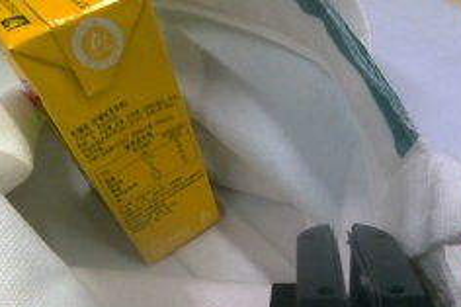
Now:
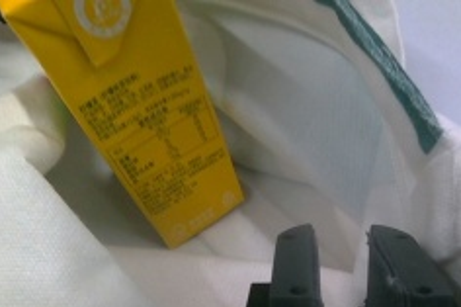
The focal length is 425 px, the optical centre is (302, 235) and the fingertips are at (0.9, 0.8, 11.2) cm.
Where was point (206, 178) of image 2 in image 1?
[185, 198]
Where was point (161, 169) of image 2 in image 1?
[143, 189]
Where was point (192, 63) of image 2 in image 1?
[176, 91]
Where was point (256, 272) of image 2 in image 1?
[227, 292]
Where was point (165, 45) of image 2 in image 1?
[152, 76]
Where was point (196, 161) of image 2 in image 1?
[176, 181]
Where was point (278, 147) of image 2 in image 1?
[254, 161]
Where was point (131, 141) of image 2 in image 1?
[117, 163]
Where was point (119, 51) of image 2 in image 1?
[111, 81]
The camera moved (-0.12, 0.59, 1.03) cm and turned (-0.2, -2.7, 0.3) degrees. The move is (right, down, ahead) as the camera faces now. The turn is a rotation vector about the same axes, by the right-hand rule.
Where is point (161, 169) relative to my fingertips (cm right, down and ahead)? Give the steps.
In image 1: (143, 189)
Lens distortion: small
With the camera's turn undone = (143, 189) rotated by (0.2, 2.7, -0.3) degrees = (165, 189)
Shift in y = 189 - 169 = 20 px
Pixels from centre = 189 - 235 = -46 px
Depth = (focal length * move down - pixels from centre * move ahead) / shift = (425 * 0.59 - (-46) * 1.03) / 20 = (250.75 - (-47.38)) / 20 = 298.13 / 20 = 14.9 cm
Right of the camera = (x - centre x) * depth / focal length = (161 - 302) * 14.9 / 425 = -4.9 cm
Down from the camera = (y - centre y) * depth / focal length = (169 - 235) * 14.9 / 425 = -2.3 cm
From the fingertips = (right, down, depth) - fingertips = (-4.9, -2.3, 14.9) - (0.9, 0.8, 11.2) = (-5.8, -3.1, 3.7) cm
Between the fingers? no
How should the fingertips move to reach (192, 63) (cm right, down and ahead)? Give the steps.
In image 1: (176, 91)
Lens distortion: small
With the camera's turn undone = (176, 91) rotated by (0.2, 2.7, -0.3) degrees = (197, 92)
Shift in y = 92 - 63 = 29 px
Pixels from centre = 92 - 235 = -143 px
Depth = (focal length * move down - pixels from centre * move ahead) / shift = (425 * 0.59 - (-143) * 1.03) / 29 = (250.75 - (-147.29)) / 29 = 398.04 / 29 = 13.7 cm
Right of the camera = (x - centre x) * depth / focal length = (192 - 302) * 13.7 / 425 = -3.5 cm
Down from the camera = (y - centre y) * depth / focal length = (63 - 235) * 13.7 / 425 = -5.5 cm
From the fingertips = (right, down, depth) - fingertips = (-3.5, -5.5, 13.7) - (0.9, 0.8, 11.2) = (-4.4, -6.3, 2.5) cm
Between the fingers? no
